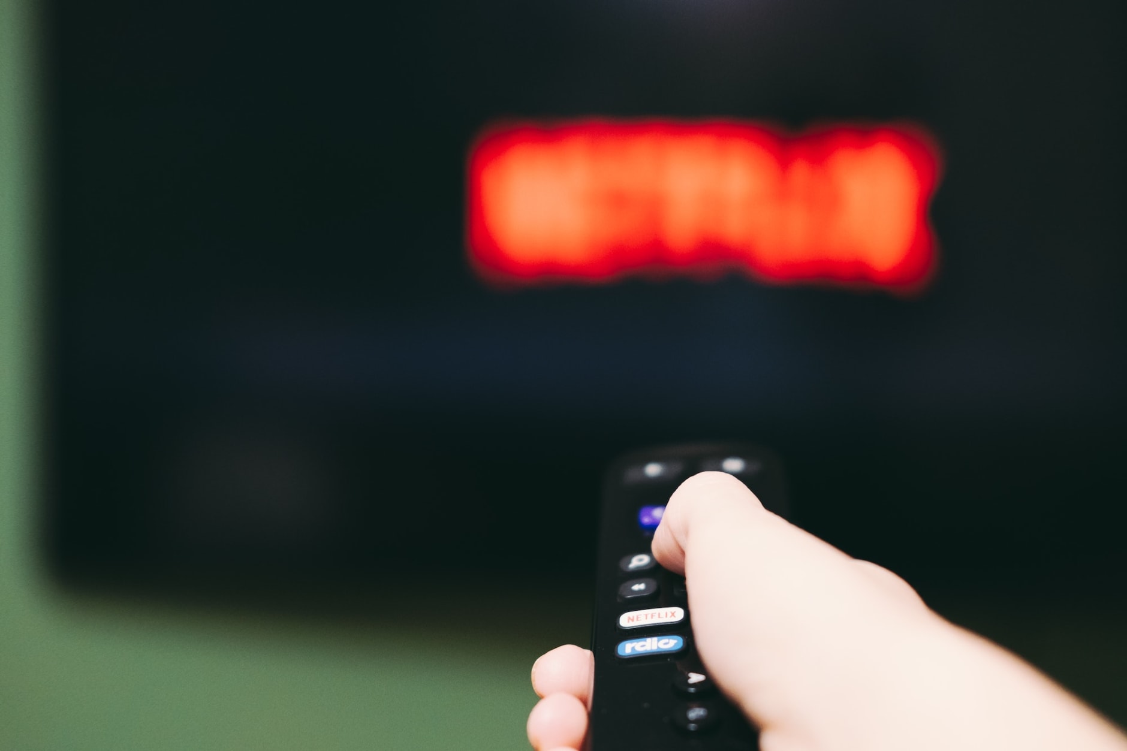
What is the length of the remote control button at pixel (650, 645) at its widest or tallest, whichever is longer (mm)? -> Estimated 16 millimetres.
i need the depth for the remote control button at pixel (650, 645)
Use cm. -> 29.7 centimetres.
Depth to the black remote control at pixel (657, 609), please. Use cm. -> About 30.9 centimetres.
